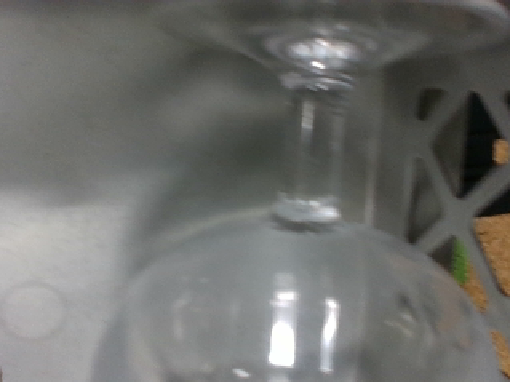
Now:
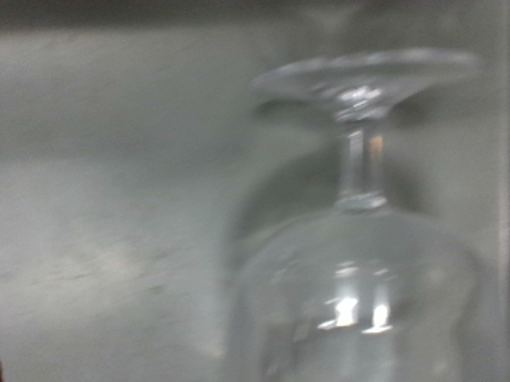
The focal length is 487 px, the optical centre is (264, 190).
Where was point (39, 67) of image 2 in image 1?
out of view
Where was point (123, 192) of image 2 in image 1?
out of view
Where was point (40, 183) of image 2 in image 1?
out of view
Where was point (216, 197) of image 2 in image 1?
out of view
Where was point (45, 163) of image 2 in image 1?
out of view
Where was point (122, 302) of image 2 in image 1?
out of view
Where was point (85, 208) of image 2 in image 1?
out of view
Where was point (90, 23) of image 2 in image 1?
out of view
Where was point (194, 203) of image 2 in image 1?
out of view
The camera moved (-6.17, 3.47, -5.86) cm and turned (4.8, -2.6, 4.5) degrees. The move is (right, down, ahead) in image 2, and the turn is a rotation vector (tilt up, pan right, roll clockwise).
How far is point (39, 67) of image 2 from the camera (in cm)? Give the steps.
Match in image 1: out of view, so can't triangulate
Estimated depth ≈ 16.0 cm
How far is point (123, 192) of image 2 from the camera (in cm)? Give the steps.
Match in image 1: out of view, so can't triangulate
Estimated depth ≈ 17.2 cm
